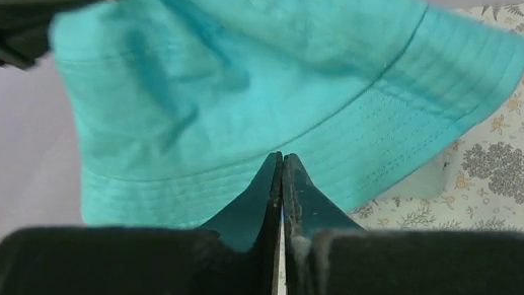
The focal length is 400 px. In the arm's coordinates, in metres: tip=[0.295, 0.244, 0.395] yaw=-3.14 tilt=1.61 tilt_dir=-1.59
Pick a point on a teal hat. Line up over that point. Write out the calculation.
Teal hat: pixel (174, 98)
Going straight down, the gripper lands: below the image
Error right in the image ≈ -0.074 m
Error up in the image ≈ 0.072 m
Image right, in the arm's axes = (cos(yaw), sin(yaw)) = (cos(-3.14), sin(-3.14)) = (-1.000, -0.002)
Image up, in the arm's axes = (-sin(yaw), cos(yaw)) = (0.002, -1.000)
Move = error right · image right + error up · image up = -0.074 · (-1.000, -0.002) + 0.072 · (0.002, -1.000) = (0.074, -0.072) m
New position = tip + move = (0.295, 0.244) + (0.074, -0.072) = (0.369, 0.172) m
Length of the move = √(0.074² + (-0.072)²) = 0.103 m
Lined up already (within 0.02 m)? 0.103 ≥ 0.02, so no
